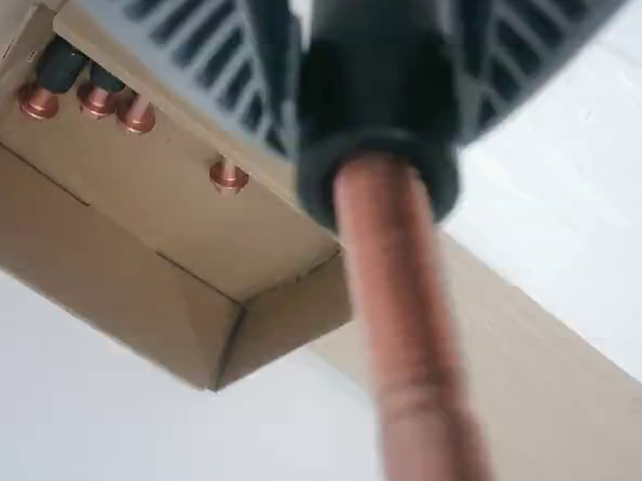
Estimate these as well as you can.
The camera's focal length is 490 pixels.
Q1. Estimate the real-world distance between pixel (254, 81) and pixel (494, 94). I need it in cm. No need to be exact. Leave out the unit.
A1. 5

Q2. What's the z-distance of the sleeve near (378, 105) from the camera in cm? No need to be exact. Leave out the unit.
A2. 10

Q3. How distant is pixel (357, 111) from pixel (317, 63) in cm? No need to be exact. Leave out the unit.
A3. 2

